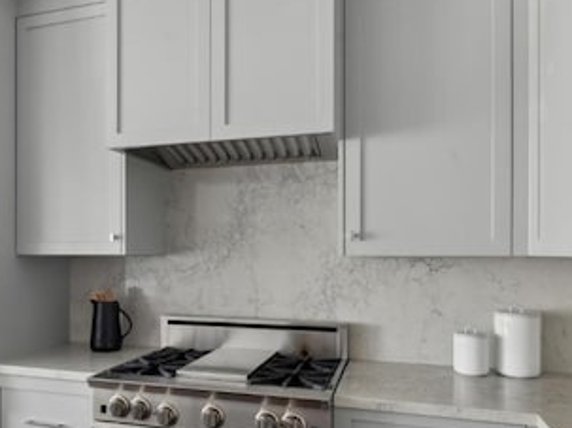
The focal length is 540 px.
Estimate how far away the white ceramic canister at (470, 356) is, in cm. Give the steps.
Edges: (472, 330), (472, 376)
True size ≈ 17.7 cm
Size in pixels = 376 − 330 = 46 px
Depth = focal length × true size ÷ size in pixels = 540 × 17.7 ÷ 46 = 207.8 cm
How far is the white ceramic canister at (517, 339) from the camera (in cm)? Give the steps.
Edges: (518, 309), (518, 378)
True size ≈ 25.9 cm
Size in pixels = 378 − 309 = 69 px
Depth = focal length × true size ÷ size in pixels = 540 × 25.9 ÷ 69 = 202.7 cm
